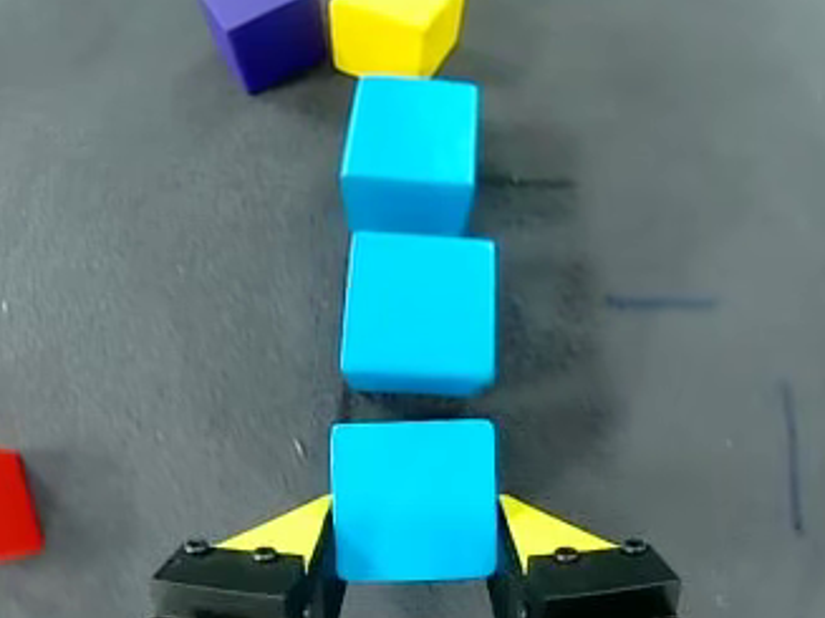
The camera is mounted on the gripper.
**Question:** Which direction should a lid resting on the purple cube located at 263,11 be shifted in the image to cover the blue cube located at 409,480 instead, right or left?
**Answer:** Right.

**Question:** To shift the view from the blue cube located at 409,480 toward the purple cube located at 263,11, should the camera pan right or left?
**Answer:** Left.

